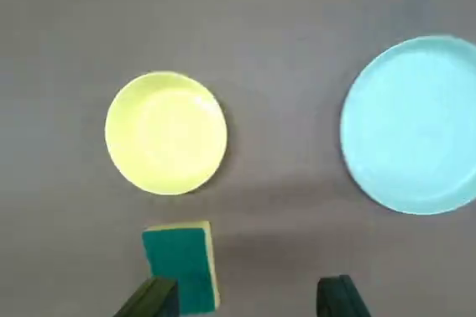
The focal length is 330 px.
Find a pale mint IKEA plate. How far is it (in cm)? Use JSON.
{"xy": [430, 127], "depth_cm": 35.4}
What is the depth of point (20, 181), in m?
0.37
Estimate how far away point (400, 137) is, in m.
0.35
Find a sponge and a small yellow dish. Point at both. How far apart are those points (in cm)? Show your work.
Sponge: at (178, 248), depth ≈ 35.2 cm
Small yellow dish: at (164, 127), depth ≈ 35.4 cm
Difference in the image plane ≈ 13.3 cm
Depth difference = 35.4 - 35.2 = 0.2 cm
Distance = √(difference in the image plane² + depth difference²) = √(13.3² + 0.2²) = 13.3 cm
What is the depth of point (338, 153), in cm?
36.1
